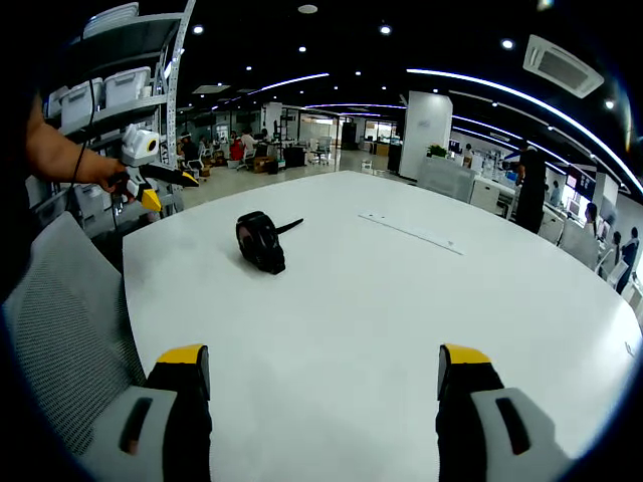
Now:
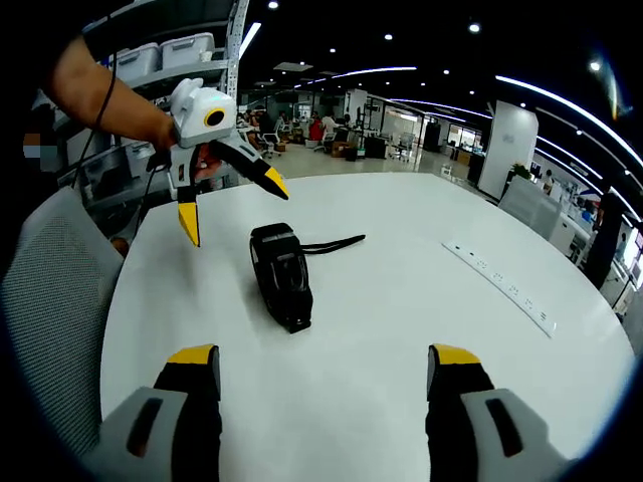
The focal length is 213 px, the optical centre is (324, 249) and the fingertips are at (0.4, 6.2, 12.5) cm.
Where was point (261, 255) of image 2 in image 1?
[251, 229]
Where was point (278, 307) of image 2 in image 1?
[265, 260]
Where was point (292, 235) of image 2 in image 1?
[266, 216]
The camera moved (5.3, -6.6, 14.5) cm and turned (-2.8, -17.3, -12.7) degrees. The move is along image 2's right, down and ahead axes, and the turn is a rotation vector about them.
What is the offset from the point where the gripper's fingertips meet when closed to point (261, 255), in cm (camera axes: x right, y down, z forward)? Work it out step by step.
In image 1: (251, 229)
Lens distortion: small
Without the rotation = (251, 229) rotated by (2.8, 17.3, 12.7) degrees = (324, 212)
Disparity in x = 324 - 261 = 63 px
Pixels from centre = 324 - 324 = 0 px
Depth = (focal length * move right - pixels from centre * move ahead) / disparity = (213 * 5.3 - 0 * 14.5) / 63 = (1128.9 - 0) / 63 = 1128.9 / 63 = 17.9 cm
Right of the camera ≈ -5.5 cm
Down from the camera ≈ 0.5 cm
Offset = (right, down, depth) - fingertips = (-5.5, 0.5, 17.9) - (0.4, 6.2, 12.5) = (-5.9, -5.7, 5.4) cm
Between the fingers? no
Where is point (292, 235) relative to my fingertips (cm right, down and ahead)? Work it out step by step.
In image 1: (266, 216)
Lens distortion: too large to triangulate
Depth by eye ≈ 19.8 cm
Right of the camera = (x - centre x) * depth / focal length = (292 - 324) * 19.8 / 213 = -3.0 cm
Down from the camera = (y - centre y) * depth / focal length = (235 - 249) * 19.8 / 213 = -1.3 cm
Offset = (right, down, depth) - fingertips = (-3.0, -1.3, 19.8) - (0.4, 6.2, 12.5) = (-3.4, -7.5, 7.3) cm
Between the fingers? no
